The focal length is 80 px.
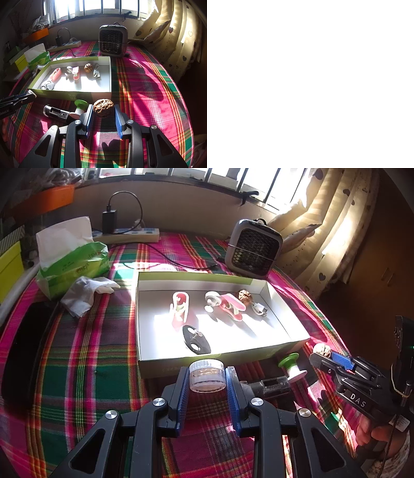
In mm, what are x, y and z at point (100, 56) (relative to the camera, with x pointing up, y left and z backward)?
(94, 7, -242)

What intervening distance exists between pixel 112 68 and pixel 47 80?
0.21m

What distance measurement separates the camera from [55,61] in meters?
0.26

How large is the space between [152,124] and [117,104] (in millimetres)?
95

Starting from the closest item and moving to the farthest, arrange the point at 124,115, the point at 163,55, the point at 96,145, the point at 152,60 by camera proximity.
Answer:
the point at 124,115
the point at 96,145
the point at 152,60
the point at 163,55

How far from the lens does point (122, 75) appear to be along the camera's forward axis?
230 millimetres

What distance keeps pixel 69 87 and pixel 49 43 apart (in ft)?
2.27

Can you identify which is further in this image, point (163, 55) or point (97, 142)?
point (163, 55)

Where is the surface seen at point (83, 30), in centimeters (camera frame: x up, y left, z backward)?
(44.2, 14.9, -50.1)

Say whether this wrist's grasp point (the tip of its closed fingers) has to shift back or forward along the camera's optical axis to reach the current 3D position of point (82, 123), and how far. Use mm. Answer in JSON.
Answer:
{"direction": "back", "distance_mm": 52}

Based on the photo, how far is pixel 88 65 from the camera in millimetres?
227

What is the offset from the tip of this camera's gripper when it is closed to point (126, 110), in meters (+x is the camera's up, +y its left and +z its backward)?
(-0.013, -0.049, -0.025)

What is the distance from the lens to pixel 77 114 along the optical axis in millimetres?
121

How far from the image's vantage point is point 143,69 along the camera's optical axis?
25.1 cm

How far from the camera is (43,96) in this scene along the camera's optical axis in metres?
0.17

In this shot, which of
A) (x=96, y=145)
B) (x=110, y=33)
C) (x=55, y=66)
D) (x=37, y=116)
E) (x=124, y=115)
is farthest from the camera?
(x=55, y=66)

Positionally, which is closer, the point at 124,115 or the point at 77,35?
the point at 124,115

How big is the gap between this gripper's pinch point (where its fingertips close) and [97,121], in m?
0.03

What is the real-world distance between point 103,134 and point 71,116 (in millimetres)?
68

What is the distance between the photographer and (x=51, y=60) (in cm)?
34.3

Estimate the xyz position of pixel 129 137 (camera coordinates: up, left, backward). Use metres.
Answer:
(-0.050, -0.026, -0.063)

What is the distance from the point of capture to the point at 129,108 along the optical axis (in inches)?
6.17

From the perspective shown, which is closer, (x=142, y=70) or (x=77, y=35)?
(x=142, y=70)

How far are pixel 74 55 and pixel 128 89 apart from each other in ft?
0.94

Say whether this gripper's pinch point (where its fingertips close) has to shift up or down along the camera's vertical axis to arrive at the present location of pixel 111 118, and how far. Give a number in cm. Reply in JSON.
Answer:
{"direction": "down", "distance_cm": 2.5}

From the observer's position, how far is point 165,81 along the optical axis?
0.21m

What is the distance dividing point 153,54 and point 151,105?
0.63m
